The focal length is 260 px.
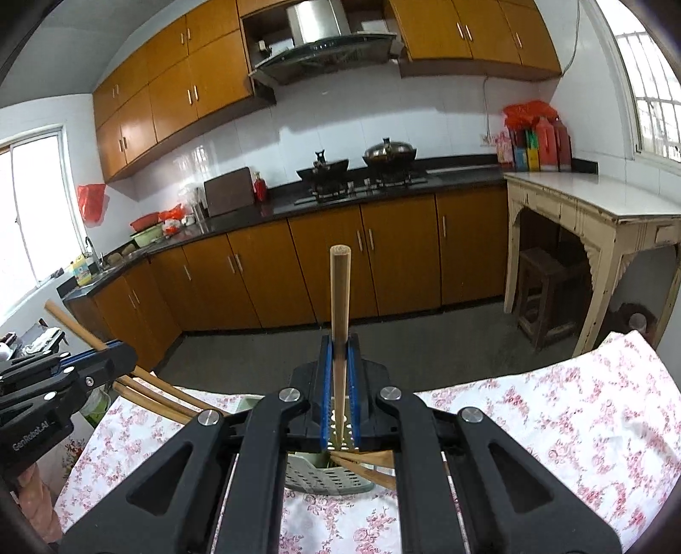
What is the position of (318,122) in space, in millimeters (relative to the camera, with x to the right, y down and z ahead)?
(-152, -1061, 1587)

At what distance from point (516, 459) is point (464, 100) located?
2.026 metres

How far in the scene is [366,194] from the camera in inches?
49.88

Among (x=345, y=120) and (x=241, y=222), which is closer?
(x=241, y=222)

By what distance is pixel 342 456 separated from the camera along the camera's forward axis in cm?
21.3

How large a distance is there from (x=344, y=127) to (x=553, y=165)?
143.4 centimetres

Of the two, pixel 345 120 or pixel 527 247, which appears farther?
pixel 345 120

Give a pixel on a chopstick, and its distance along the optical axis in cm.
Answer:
(339, 307), 10.4 cm

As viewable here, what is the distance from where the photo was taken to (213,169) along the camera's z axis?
179.9 cm

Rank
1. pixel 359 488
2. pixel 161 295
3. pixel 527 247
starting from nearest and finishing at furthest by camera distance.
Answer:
pixel 359 488
pixel 527 247
pixel 161 295

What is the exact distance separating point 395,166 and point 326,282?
0.773m

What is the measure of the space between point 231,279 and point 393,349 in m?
1.043

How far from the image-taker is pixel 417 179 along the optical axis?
1395 millimetres

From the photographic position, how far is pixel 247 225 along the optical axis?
136.5 cm

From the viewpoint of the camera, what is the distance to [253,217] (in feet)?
4.672

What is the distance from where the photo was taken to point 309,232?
1.354m

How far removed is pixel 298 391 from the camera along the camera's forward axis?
0.264ft

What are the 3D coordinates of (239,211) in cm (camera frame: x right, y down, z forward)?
(-72.1, -47.3, 175.3)
